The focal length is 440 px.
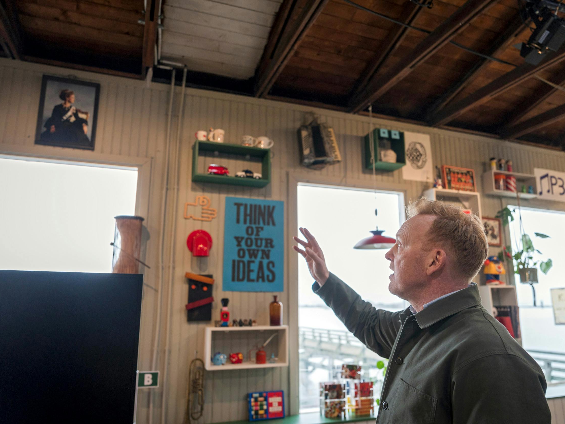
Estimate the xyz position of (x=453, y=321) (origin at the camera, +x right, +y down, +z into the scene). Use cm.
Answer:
(53, 34, 134)

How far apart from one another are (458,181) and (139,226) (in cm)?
311

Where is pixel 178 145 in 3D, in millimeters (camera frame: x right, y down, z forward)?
(-846, -538, 3564)

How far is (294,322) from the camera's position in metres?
3.59

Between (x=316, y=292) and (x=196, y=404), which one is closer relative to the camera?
(x=316, y=292)

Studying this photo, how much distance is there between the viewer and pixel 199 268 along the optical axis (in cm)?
343

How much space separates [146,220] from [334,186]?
1685mm

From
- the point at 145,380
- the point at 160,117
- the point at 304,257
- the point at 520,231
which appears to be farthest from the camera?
the point at 520,231

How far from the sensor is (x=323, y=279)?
2145 mm

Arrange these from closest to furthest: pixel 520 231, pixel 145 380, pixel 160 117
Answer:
1. pixel 145 380
2. pixel 160 117
3. pixel 520 231

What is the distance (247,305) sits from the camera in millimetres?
3489

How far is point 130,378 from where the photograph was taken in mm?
947

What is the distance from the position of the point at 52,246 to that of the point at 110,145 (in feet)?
2.82

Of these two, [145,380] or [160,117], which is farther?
[160,117]

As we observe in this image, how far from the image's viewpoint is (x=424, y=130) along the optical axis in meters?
4.47

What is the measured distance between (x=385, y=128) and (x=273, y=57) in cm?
145

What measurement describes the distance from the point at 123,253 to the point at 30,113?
1293 mm

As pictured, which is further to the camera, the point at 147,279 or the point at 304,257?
the point at 147,279

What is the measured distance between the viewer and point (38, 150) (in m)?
3.22

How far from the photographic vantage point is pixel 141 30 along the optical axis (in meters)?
3.28

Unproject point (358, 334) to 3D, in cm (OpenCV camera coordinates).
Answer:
(37, 59, 210)

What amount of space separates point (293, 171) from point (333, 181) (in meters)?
0.39

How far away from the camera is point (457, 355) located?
118 centimetres
